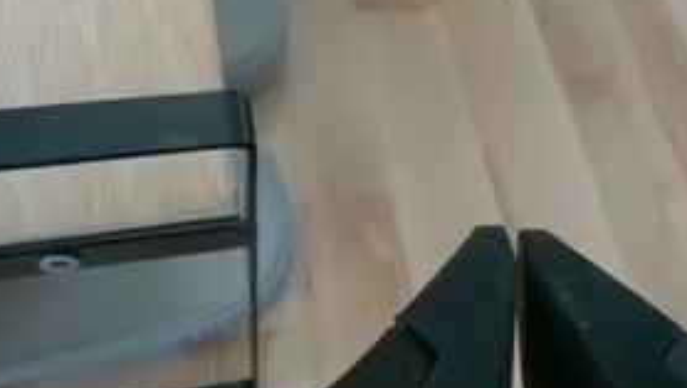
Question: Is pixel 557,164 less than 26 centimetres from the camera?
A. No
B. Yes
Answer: A

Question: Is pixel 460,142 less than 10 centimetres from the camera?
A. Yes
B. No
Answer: B

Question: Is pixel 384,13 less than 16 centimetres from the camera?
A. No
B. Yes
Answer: A

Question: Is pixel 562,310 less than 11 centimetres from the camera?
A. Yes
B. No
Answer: A

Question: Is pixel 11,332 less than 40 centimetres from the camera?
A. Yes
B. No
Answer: A

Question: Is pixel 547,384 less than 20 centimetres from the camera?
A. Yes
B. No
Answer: A

